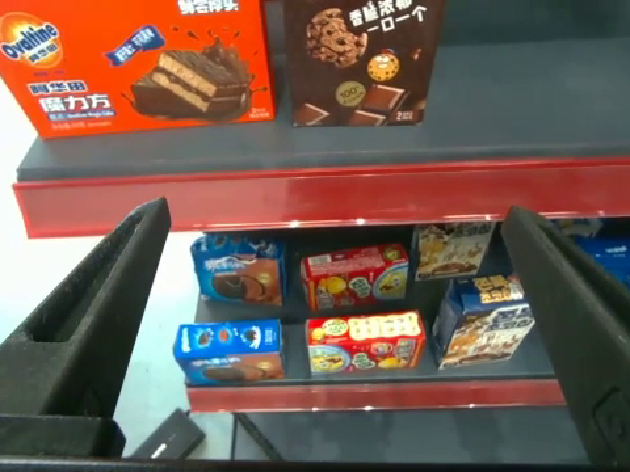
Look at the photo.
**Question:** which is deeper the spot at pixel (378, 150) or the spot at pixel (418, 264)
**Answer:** The spot at pixel (418, 264)

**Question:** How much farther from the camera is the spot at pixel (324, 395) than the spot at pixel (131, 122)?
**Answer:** Around 11.2 in

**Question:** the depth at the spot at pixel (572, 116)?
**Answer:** Around 11.7 in

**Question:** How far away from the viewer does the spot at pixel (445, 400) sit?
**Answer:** Around 22.7 in

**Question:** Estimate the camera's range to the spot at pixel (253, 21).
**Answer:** Around 10.0 in

